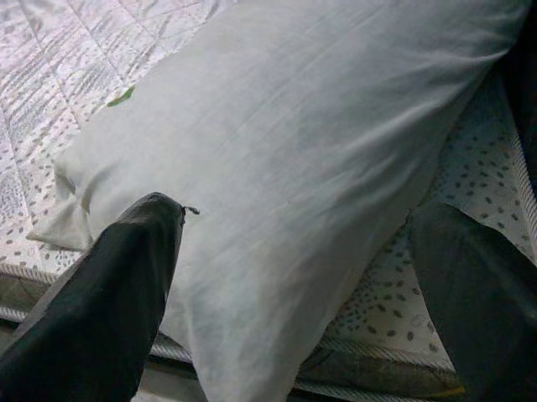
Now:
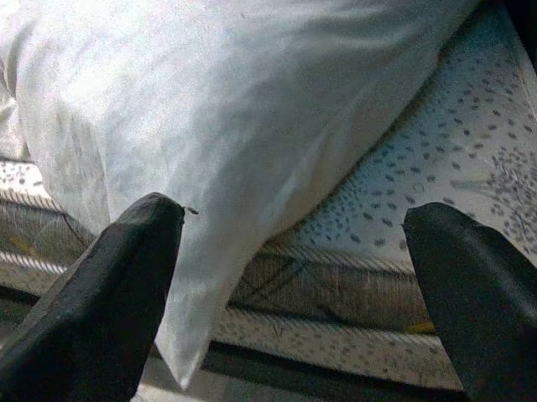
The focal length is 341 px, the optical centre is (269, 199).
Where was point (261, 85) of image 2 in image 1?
[303, 263]
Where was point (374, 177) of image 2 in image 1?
[386, 268]
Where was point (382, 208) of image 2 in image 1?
[393, 299]
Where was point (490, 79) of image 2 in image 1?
[485, 159]
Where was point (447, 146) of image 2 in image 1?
hidden
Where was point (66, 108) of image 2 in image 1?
hidden
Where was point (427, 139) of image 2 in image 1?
hidden
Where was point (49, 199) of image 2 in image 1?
hidden
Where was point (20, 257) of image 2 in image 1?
hidden
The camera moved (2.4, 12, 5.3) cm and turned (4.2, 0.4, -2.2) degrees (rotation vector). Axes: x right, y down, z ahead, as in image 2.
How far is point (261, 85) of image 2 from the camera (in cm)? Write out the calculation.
Match in image 1: (303, 263)
Lens distortion: small
Corrected for the turn = (303, 263) rotated by (-4.2, -0.4, 2.2) degrees = (298, 290)
Disparity in y = 290 - 85 = 205 px
Pixels from centre = 290 - 199 = 91 px
Depth = (focal length · move down - pixels from centre · move ahead) / disparity = (341 · 12 - 91 · 5.3) / 205 = (4092 - 482.3) / 205 = 3609.7 / 205 = 17.6 cm
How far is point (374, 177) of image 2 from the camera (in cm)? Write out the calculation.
Match in image 1: (386, 268)
Lens distortion: small
Corrected for the turn = (386, 268) rotated by (-4.2, -0.4, 2.2) degrees = (382, 299)
Disparity in y = 299 - 177 = 122 px
Pixels from centre = 299 - 199 = 100 px
Depth = (focal length · move down - pixels from centre · move ahead) / disparity = (341 · 12 - 100 · 5.3) / 122 = (4092 - 530) / 122 = 3562 / 122 = 29.2 cm
